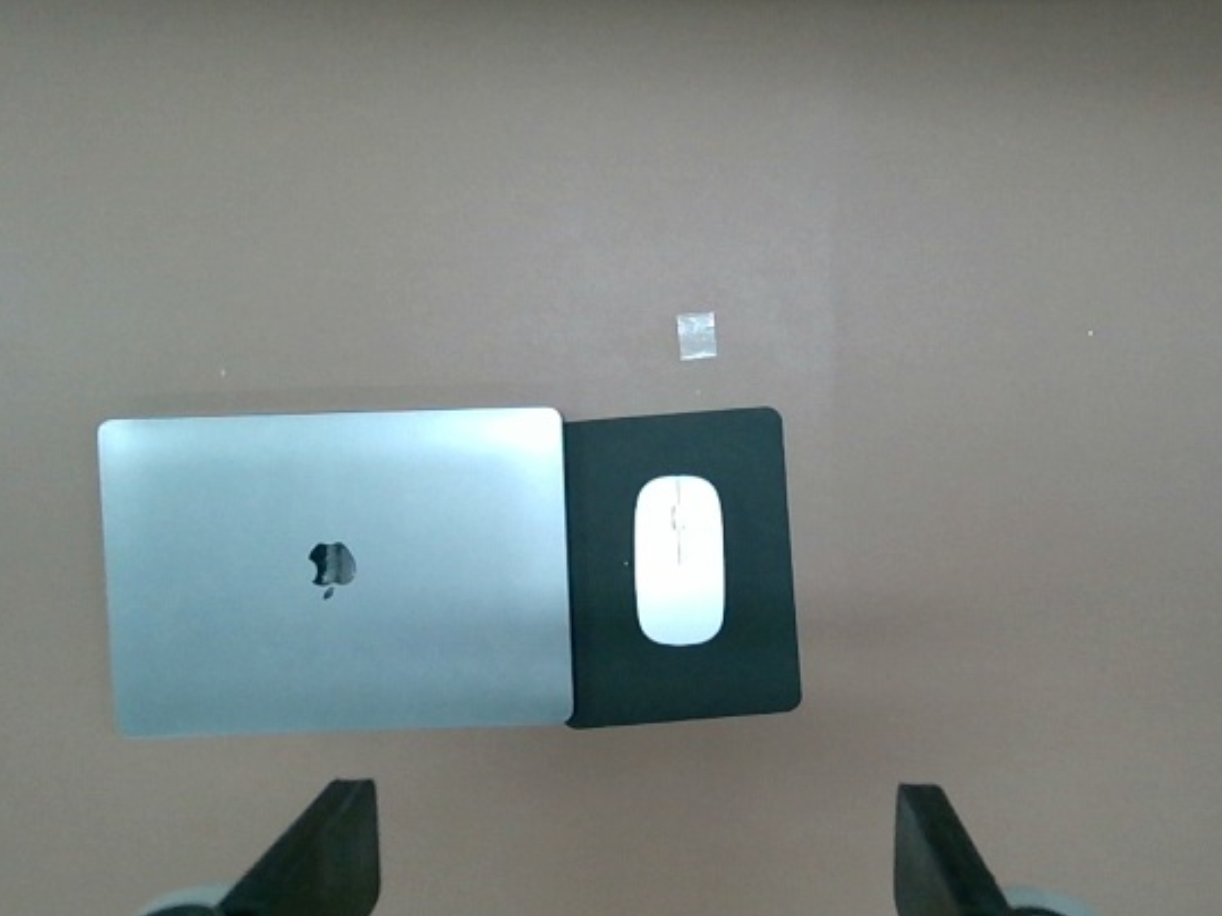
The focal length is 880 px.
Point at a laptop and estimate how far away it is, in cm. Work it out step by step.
Position in the image: (320, 570)
Edge pixels: (107, 578), (564, 564)
Apparent size = √((564 − 107)² + (578 − 564)²) = 457 px
True size ≈ 30.1 cm
Distance = focal length × true size / apparent size = 880 × 30.1 / 457 = 58.0 cm
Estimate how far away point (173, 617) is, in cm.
57.3
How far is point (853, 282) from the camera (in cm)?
58.4
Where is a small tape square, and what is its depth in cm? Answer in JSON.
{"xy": [699, 325], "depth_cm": 58.4}
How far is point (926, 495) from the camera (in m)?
0.59
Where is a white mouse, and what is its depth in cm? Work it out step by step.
Position in the image: (679, 509)
Edge pixels: (680, 477), (680, 645)
Apparent size = 645 − 477 = 168 px
True size ≈ 11.2 cm
Distance = focal length × true size / apparent size = 880 × 11.2 / 168 = 58.7 cm
